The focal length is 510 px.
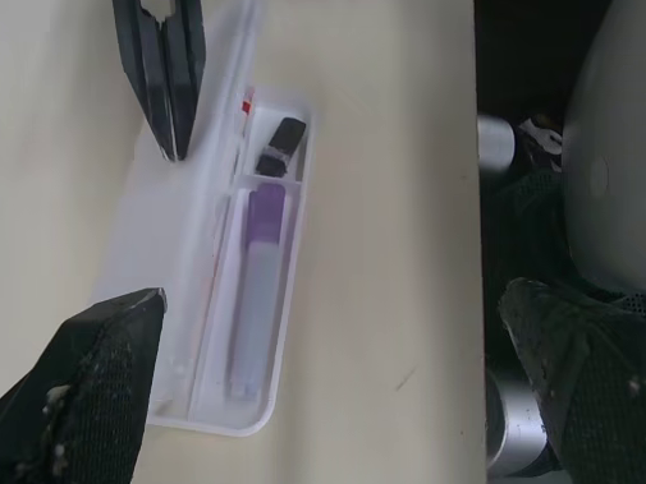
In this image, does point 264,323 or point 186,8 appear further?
point 264,323

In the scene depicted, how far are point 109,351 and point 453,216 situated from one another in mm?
266

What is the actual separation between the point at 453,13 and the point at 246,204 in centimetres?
22.2

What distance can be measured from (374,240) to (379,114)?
0.090 m

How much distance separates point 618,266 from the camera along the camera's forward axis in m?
0.274

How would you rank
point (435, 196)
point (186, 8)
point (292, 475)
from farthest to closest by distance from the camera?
point (435, 196)
point (292, 475)
point (186, 8)

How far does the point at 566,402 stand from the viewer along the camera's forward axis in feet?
0.262

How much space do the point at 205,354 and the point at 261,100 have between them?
0.164 metres

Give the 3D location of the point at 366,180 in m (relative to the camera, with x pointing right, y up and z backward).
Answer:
(0.026, 0.037, -0.312)

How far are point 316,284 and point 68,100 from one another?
191 millimetres

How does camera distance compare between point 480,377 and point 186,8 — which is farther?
point 480,377

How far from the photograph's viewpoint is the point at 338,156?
0.316 m

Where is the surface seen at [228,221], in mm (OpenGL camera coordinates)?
(-54, 12, -287)

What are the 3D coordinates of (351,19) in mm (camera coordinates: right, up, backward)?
(20, 157, -362)

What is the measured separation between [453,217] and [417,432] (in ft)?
0.419

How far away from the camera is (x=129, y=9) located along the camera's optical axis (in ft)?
0.586

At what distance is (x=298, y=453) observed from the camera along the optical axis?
0.813 feet

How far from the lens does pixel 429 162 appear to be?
12.77 inches

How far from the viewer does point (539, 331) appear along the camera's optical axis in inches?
3.49

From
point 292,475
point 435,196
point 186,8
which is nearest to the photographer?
point 186,8

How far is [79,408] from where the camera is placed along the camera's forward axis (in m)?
0.062

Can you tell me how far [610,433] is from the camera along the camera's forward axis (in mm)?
70

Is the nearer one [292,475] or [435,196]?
[292,475]
